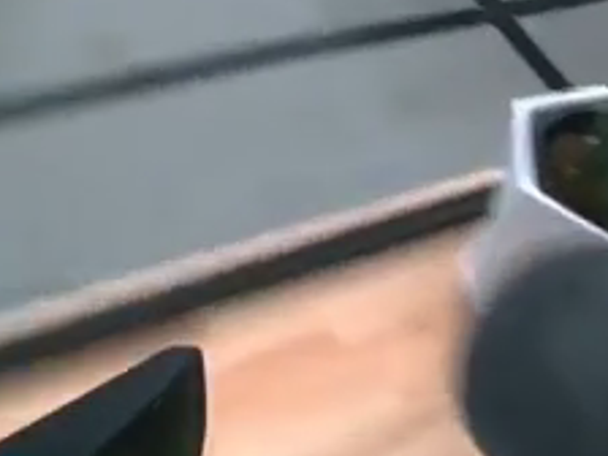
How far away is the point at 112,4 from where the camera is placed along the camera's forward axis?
6.913 feet

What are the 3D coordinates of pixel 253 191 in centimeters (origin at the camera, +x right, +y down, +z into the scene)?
(-9.7, -7.4, 181.5)

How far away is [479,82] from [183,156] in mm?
771

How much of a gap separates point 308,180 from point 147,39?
52.9cm

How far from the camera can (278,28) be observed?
2149mm

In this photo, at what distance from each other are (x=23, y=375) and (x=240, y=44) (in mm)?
1628

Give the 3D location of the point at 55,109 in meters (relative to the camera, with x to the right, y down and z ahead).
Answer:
(-0.506, -0.244, 1.879)

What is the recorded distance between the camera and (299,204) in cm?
180.4

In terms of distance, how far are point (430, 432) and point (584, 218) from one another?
0.546 feet

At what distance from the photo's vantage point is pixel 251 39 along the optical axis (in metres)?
2.11

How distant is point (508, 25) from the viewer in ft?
7.62

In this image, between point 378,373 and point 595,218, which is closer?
point 595,218

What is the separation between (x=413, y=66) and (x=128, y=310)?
1.68 m

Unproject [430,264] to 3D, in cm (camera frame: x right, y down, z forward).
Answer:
(9.3, 2.7, 63.2)

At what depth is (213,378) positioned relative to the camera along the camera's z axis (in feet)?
1.83

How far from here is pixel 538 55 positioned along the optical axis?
2267mm

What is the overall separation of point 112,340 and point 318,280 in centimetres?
14.2

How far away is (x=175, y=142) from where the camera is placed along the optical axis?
6.122 feet

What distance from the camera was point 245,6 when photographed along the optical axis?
7.156ft
